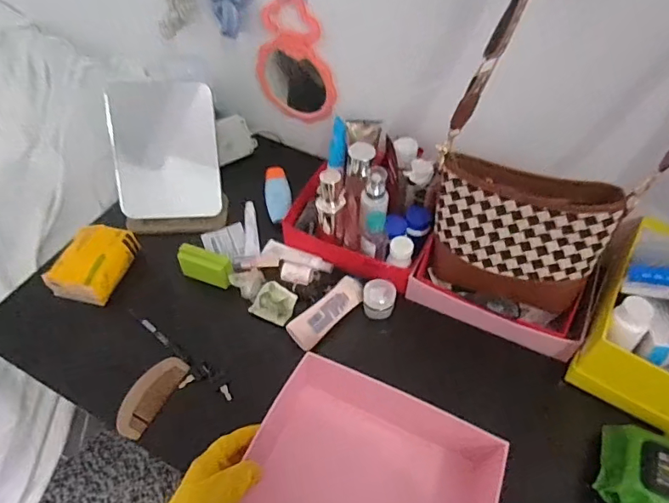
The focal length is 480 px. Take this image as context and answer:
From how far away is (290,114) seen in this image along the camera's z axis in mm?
920

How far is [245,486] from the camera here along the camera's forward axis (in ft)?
1.50

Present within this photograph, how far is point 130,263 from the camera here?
0.79 meters

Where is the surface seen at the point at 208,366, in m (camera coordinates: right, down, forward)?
(-0.179, 0.165, 0.688)

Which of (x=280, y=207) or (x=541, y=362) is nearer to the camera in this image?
(x=541, y=362)

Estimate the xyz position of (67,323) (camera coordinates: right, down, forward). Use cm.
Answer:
(-39.9, 10.9, 73.2)

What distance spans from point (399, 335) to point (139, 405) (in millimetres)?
375

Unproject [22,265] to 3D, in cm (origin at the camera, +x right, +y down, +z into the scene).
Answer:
(-57.0, 2.6, 90.2)

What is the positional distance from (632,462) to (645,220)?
13.39 inches

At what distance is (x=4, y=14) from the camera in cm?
116.2

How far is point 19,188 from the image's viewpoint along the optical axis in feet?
3.12

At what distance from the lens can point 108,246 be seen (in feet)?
2.49

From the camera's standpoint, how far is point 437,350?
0.71m

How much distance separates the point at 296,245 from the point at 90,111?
544 mm

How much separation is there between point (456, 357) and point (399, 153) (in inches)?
12.95

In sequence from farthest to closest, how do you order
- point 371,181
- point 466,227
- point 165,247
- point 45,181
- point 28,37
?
point 28,37, point 45,181, point 165,247, point 371,181, point 466,227

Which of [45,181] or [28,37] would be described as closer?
[45,181]

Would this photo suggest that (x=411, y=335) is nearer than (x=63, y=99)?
Yes

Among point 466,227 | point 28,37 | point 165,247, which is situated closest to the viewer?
point 466,227

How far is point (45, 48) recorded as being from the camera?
103.8 cm

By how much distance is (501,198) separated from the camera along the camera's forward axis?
1.997 feet

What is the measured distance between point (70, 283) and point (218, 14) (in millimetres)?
486

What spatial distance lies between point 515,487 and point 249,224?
1.880 ft
